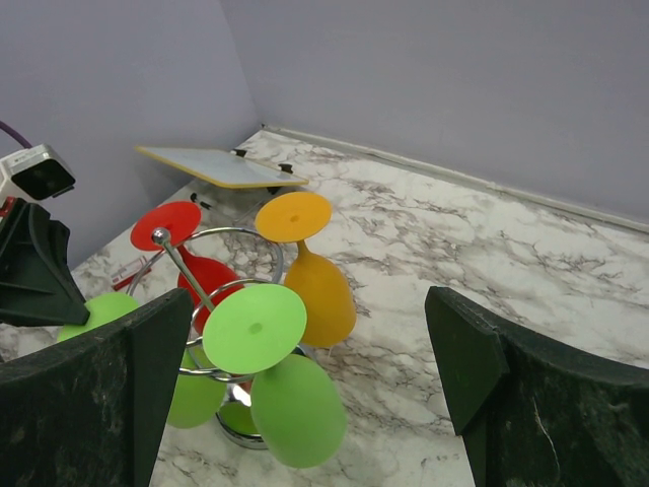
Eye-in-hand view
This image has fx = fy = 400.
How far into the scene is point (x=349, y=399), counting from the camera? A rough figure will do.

50 cm

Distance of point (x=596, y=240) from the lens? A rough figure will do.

60 cm

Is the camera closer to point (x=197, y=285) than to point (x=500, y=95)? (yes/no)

yes

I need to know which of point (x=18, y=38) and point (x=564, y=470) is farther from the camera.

point (x=18, y=38)

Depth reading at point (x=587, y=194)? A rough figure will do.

64 cm

